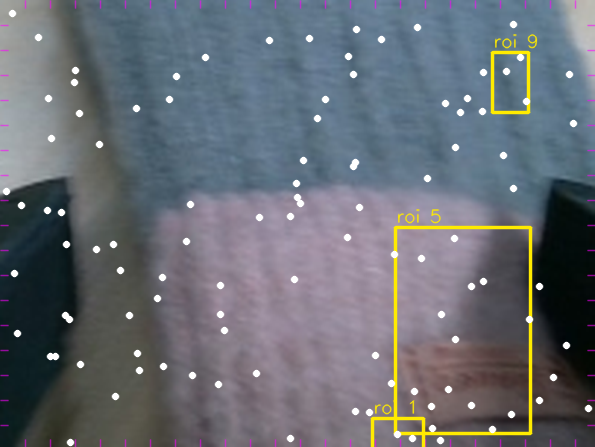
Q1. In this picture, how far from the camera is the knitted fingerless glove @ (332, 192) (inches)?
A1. 3.8 inches.

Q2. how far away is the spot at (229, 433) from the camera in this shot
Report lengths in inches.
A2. 3.1 inches.

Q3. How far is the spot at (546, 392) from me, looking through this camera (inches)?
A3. 3.5 inches.

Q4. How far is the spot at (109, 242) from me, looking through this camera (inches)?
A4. 4.3 inches.

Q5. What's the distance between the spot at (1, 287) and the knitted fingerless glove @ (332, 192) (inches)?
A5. 1.9 inches.

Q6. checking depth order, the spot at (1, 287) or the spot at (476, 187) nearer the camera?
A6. The spot at (1, 287).

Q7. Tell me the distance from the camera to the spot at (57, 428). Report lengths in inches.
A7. 3.8 inches.

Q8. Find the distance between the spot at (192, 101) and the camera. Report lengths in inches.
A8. 3.7 inches.

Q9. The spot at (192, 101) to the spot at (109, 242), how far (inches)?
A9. 1.2 inches.

